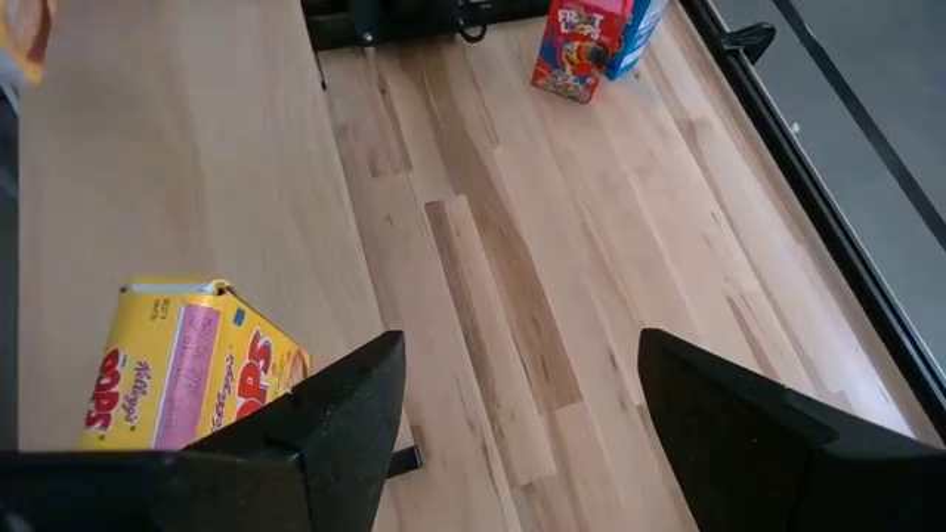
the yellow cereal box near column 201, row 361 relative to the jaws, all three axes please
Reply in plain English.
106 mm left, 30 mm down and 44 mm forward in the hand's frame.
